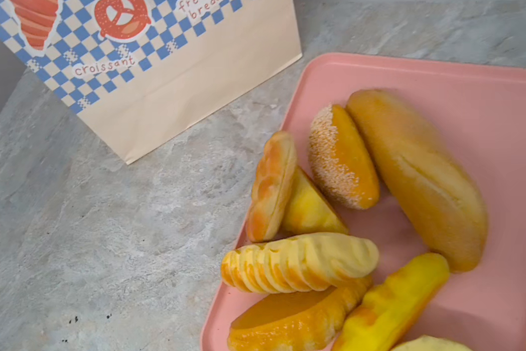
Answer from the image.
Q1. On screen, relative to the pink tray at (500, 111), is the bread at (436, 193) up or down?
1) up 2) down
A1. 2)

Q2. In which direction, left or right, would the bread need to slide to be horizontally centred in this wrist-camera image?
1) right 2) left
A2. 2)

